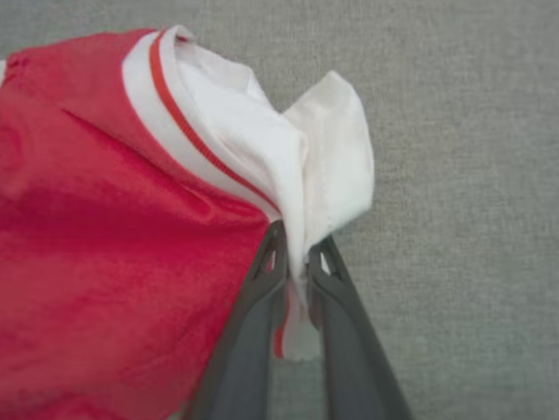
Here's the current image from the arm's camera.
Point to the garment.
(30, 227)
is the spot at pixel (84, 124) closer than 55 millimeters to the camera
nope
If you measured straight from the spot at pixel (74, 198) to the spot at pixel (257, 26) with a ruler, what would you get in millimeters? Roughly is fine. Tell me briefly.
~105 millimeters
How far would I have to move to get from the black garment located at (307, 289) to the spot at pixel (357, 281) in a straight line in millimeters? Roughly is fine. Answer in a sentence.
I don't see any black garment in this image.
